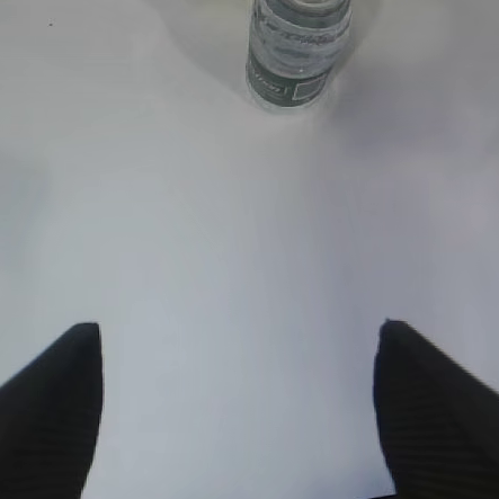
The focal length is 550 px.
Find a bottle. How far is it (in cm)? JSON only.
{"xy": [301, 8], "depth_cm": 29.2}
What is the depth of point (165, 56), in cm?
43.8
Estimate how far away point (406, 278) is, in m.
0.412
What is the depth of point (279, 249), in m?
0.415
